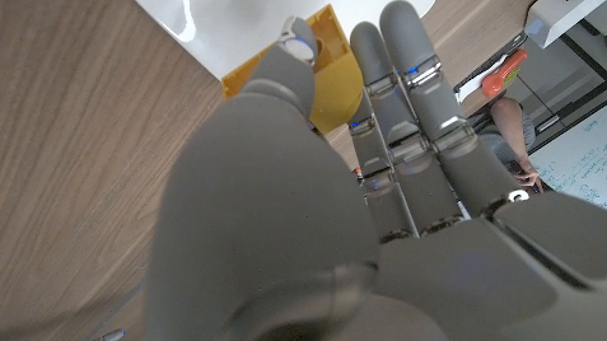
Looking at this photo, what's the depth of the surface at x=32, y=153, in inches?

9.1in

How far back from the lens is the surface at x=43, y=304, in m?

0.437m

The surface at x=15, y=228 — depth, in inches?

11.3in

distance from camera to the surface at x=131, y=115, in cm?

24.3cm

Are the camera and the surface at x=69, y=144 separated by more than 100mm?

Yes

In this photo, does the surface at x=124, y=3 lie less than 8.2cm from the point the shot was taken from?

No

